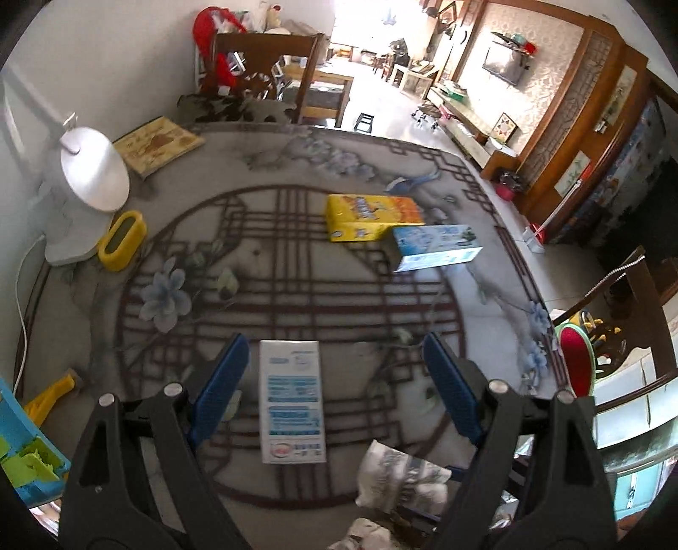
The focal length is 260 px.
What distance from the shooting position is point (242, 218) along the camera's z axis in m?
0.34

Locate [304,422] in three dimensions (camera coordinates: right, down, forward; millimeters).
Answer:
(-27, 128, 183)

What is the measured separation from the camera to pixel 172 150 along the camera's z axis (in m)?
0.40

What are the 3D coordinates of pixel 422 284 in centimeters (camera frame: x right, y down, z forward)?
(11.5, 2.6, 34.1)

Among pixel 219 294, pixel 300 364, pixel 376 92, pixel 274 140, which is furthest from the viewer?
pixel 376 92

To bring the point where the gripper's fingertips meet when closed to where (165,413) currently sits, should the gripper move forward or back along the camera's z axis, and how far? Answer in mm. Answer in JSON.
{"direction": "back", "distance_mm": 72}

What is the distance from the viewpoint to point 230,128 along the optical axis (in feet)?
1.60

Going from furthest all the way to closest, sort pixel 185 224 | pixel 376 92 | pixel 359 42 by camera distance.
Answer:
pixel 359 42
pixel 376 92
pixel 185 224

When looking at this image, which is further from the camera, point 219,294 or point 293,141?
point 293,141

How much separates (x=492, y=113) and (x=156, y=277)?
3.57 metres

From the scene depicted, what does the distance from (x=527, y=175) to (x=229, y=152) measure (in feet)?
9.06

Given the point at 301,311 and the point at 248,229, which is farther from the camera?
the point at 248,229

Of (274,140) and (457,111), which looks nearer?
(274,140)

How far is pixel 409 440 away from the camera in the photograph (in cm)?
21.9

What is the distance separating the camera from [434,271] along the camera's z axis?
0.36m

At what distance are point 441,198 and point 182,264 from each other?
0.47m

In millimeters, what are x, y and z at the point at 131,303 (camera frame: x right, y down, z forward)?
(-243, 45, 235)

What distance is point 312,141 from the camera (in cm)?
50.5

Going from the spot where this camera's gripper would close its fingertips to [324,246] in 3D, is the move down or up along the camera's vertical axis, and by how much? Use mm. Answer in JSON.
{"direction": "up", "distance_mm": 60}

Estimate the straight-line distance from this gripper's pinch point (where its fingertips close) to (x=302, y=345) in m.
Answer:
0.10

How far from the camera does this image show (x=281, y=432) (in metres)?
0.17

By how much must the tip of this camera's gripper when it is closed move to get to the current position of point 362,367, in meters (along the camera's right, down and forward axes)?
(0.026, 0.073, 0.130)

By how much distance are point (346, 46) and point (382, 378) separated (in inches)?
239.94

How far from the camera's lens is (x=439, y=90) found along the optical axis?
2.98 meters

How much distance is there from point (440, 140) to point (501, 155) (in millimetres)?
802

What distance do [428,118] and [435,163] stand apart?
10.000 feet

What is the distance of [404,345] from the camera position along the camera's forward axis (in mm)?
285
